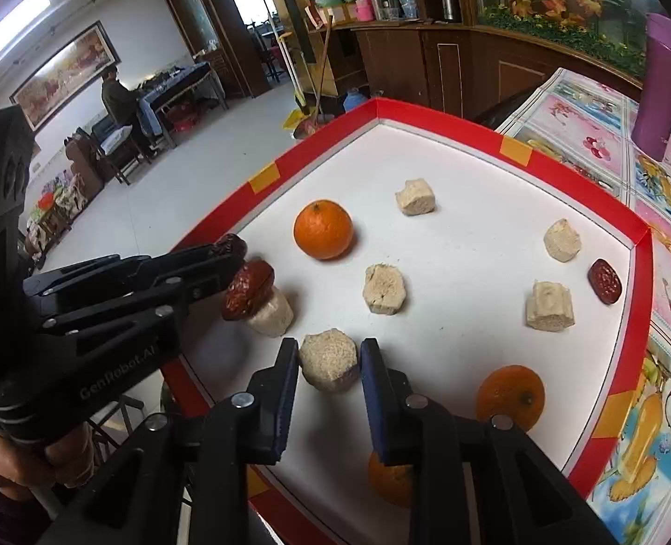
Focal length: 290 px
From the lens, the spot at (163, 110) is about 283.7 centimeters away.
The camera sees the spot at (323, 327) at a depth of 14.6 centimeters.
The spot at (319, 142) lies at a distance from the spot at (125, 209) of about 280.6 centimeters.
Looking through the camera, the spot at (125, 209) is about 214.6 centimeters away.
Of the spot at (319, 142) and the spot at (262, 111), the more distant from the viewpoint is the spot at (262, 111).
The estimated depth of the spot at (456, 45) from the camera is 91.8 centimeters.
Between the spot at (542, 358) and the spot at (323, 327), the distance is 11.7 centimeters.
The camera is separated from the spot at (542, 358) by 11.2 centimeters.
